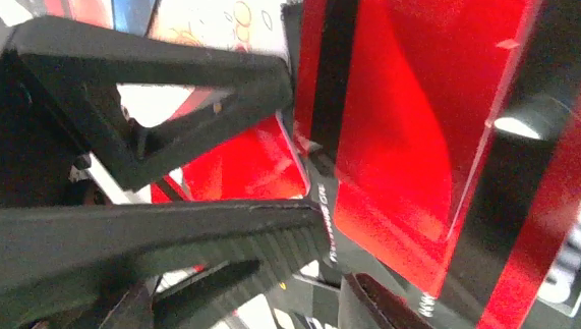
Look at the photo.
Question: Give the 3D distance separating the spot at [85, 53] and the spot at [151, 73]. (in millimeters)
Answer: roughly 19 mm

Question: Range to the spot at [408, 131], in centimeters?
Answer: The depth is 11.0 cm.

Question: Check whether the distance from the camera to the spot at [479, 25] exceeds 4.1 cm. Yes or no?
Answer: Yes

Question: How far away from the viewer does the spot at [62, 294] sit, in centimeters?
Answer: The depth is 8.0 cm.

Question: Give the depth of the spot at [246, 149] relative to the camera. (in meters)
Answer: Somewhere near 0.164 m.

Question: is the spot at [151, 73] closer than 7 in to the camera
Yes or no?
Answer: Yes

